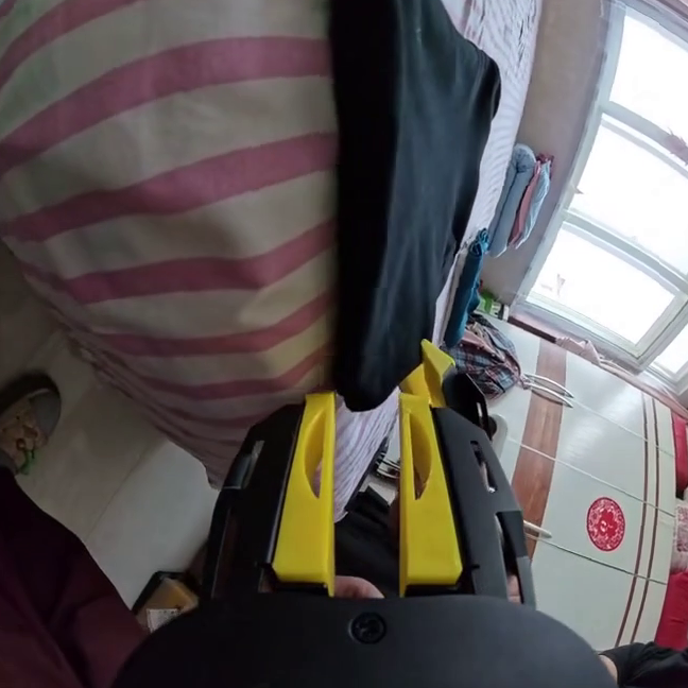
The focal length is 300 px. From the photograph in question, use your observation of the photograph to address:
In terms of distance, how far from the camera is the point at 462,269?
32.20 inches

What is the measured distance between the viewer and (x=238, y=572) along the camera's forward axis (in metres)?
0.054

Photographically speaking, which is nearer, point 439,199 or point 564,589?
point 439,199

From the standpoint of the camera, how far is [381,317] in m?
0.167

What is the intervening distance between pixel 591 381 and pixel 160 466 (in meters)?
2.755

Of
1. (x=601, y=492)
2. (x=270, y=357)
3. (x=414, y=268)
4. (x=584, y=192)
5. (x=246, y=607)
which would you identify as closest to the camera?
(x=246, y=607)

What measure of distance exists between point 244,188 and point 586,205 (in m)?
2.710

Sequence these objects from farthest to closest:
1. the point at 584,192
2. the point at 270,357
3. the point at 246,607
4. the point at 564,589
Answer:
the point at 584,192 → the point at 564,589 → the point at 270,357 → the point at 246,607

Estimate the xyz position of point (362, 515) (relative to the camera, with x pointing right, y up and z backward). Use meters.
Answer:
(0.077, -0.736, -1.150)

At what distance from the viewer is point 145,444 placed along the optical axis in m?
0.813

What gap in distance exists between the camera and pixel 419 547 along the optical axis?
0.059m

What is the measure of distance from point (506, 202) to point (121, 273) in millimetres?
1800

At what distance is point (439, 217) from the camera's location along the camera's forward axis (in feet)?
0.821

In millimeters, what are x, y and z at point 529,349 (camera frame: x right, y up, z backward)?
(1393, 1, -2006)

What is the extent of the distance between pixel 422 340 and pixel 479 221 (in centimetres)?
94.4

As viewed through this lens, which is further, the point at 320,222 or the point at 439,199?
the point at 439,199

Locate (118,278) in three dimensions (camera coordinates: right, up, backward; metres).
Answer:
(-0.090, 0.030, -0.101)

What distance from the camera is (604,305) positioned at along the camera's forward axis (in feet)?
7.106

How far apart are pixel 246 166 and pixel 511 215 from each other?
1790mm

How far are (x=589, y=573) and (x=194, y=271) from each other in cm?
206.4

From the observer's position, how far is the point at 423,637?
3.5 centimetres

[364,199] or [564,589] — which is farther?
[564,589]

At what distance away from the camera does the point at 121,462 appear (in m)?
0.731
